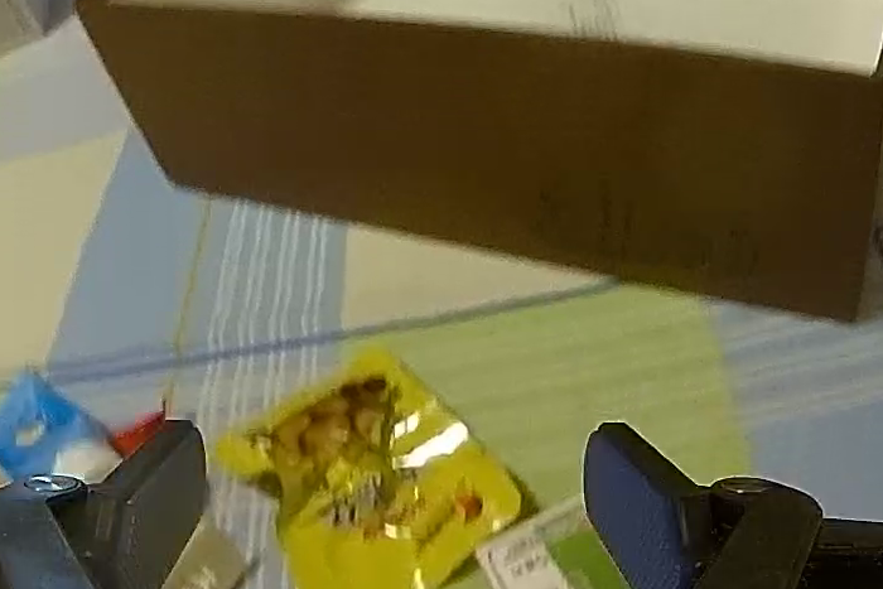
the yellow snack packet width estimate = 7.6 cm
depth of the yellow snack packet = 31.4 cm
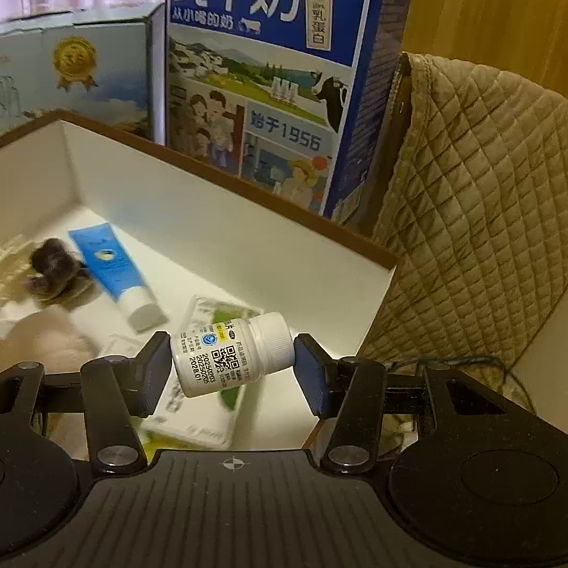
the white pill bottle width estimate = 2.4 cm
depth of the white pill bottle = 13.2 cm
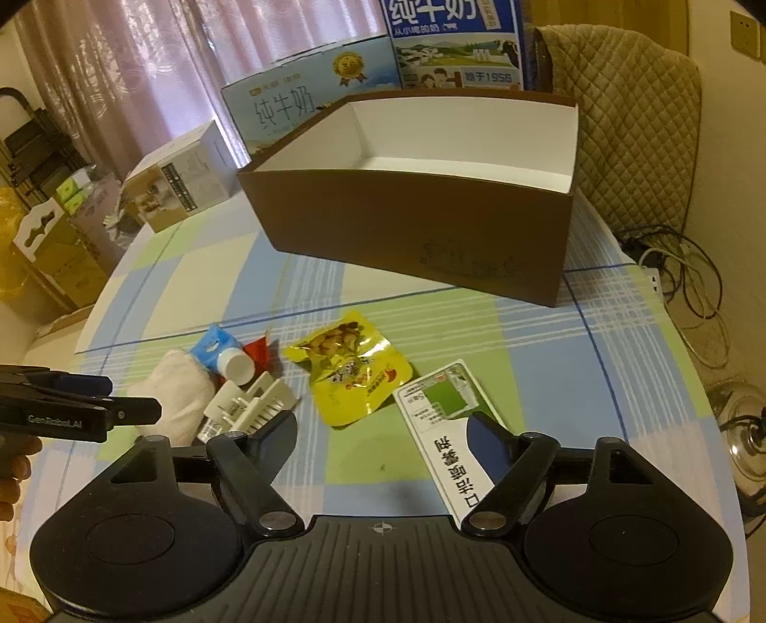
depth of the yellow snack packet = 28.7 cm
